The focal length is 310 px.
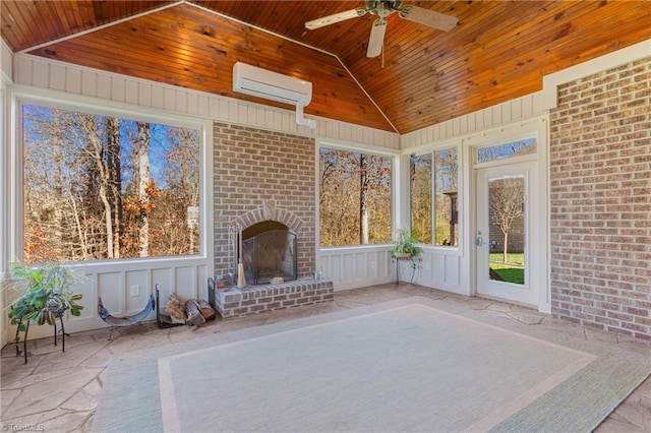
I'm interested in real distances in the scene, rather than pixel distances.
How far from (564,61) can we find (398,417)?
4.26m

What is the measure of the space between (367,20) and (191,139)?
2879 mm

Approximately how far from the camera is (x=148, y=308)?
3.49 metres

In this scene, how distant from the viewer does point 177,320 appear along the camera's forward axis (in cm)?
368

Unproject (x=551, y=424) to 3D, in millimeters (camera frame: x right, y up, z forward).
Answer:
(1363, -1253, 1867)

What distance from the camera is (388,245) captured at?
6.06m

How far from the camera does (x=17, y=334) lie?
114 inches

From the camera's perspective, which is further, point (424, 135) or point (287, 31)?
point (424, 135)

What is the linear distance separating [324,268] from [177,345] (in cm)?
264

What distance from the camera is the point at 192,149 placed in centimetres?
428

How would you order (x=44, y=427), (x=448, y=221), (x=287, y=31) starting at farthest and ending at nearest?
(x=448, y=221) → (x=287, y=31) → (x=44, y=427)

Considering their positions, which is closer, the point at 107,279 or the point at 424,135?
the point at 107,279

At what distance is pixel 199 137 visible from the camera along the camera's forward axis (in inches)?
170

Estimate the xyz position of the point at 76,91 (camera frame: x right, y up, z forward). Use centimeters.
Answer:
(-277, 139, 345)

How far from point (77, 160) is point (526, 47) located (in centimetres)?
546

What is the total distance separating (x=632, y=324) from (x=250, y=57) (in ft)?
18.2

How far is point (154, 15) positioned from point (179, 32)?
1.00 feet

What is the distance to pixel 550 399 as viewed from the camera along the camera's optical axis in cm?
211

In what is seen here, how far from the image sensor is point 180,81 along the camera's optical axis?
4020 mm

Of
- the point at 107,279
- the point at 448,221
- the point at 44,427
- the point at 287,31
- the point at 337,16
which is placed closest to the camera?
the point at 44,427

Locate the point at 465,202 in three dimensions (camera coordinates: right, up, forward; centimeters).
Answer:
(228, 22, 506)

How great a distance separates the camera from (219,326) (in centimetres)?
364

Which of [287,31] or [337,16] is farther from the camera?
[287,31]
